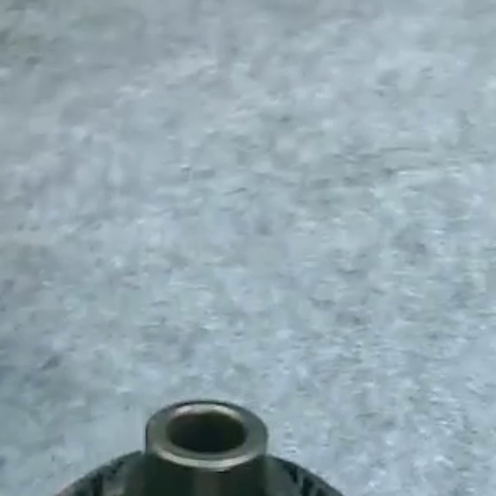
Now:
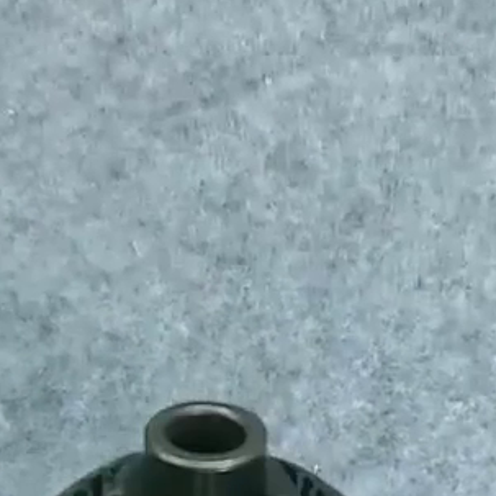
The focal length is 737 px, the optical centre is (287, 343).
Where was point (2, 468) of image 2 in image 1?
hidden
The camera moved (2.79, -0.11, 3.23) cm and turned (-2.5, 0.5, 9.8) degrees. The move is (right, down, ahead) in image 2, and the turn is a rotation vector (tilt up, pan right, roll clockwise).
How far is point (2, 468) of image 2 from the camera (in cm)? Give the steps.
In image 1: hidden, so can't triangulate
Depth by eye ≈ 17.4 cm
